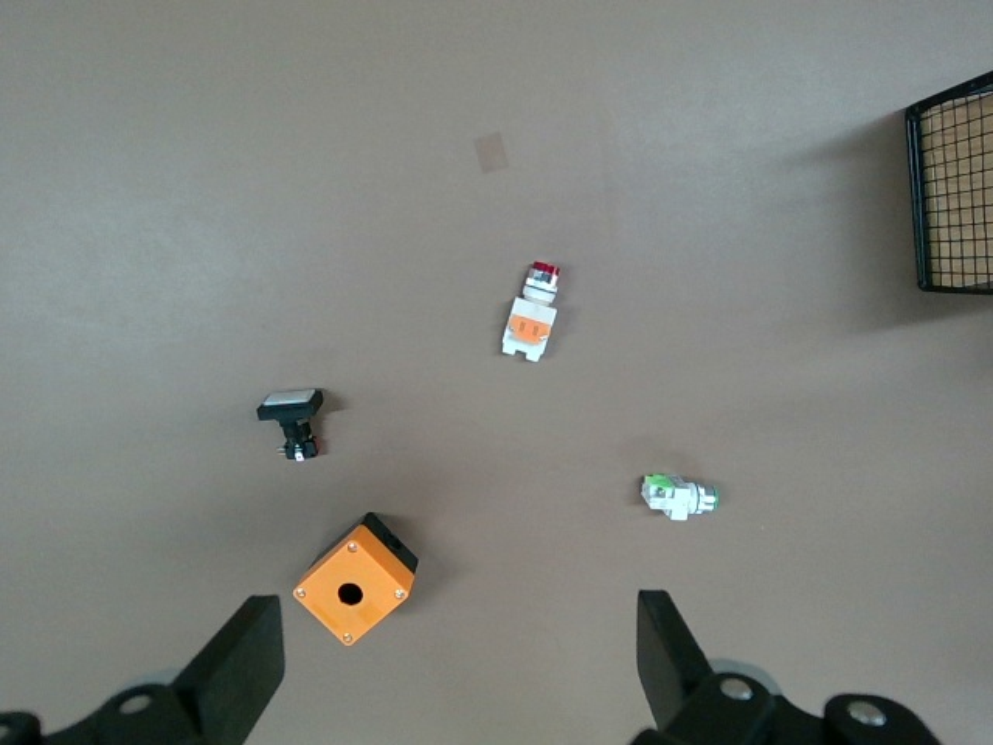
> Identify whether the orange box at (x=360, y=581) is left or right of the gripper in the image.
left
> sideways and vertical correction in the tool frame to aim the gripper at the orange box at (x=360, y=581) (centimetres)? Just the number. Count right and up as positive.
-11.1, -14.1
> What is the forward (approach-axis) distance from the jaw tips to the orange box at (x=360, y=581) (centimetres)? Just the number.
33.8
